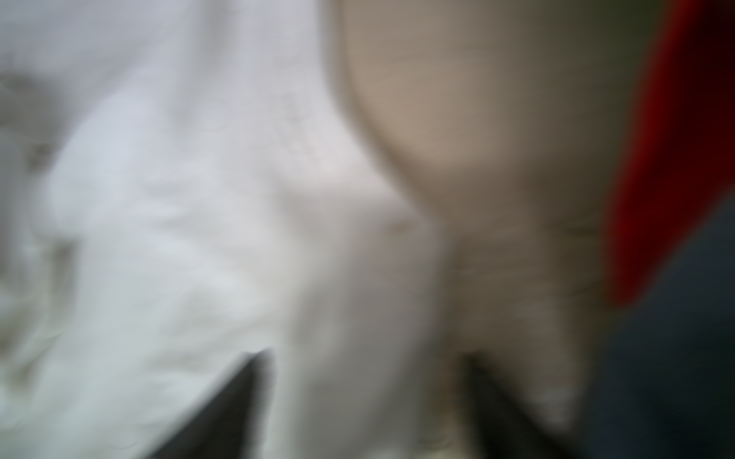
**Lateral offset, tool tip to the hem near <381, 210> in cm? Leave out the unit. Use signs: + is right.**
0.9

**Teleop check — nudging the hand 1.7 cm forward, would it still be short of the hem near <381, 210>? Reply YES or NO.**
YES

